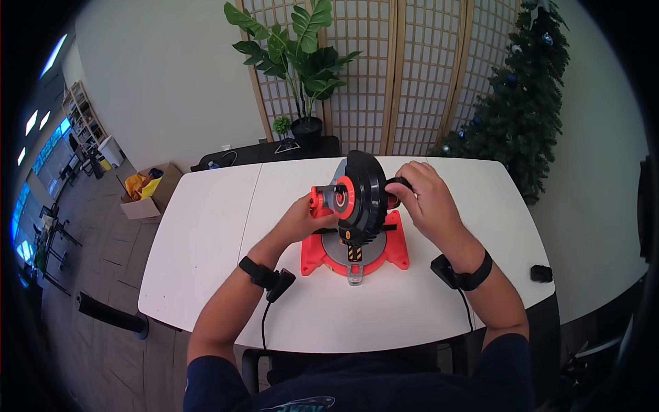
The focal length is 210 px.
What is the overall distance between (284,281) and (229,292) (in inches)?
4.41

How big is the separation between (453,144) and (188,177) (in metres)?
1.42

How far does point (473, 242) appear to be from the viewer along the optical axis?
0.25m

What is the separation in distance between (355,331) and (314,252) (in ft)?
0.67

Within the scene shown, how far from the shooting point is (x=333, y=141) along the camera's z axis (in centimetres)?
131.5

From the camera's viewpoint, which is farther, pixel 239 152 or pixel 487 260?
pixel 239 152

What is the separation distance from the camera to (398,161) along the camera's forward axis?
5.097ft

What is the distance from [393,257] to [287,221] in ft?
0.84

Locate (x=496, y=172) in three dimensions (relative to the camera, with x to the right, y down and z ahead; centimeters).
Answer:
(63.2, -14.5, 62.9)

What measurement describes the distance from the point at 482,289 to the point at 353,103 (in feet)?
3.85

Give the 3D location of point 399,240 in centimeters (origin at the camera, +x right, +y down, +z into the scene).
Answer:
(15.4, 7.2, 47.5)

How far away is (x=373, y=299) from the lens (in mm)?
447

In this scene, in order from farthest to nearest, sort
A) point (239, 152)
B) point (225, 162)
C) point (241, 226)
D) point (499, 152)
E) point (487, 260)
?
point (239, 152), point (225, 162), point (499, 152), point (241, 226), point (487, 260)

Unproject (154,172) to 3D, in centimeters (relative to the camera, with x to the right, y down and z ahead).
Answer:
(-172.7, -35.1, 145.1)

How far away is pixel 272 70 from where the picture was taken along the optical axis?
2.493 feet

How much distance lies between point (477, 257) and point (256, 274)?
0.34m

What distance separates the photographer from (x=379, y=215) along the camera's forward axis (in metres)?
0.27

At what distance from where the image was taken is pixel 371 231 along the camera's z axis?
10.77 inches

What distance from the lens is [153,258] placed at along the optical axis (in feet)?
1.67

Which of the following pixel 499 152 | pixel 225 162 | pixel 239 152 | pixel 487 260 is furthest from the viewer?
pixel 239 152

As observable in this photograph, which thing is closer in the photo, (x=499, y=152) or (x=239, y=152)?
(x=499, y=152)

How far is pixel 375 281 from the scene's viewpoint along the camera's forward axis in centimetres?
46.9

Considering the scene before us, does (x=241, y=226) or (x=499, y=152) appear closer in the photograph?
(x=241, y=226)
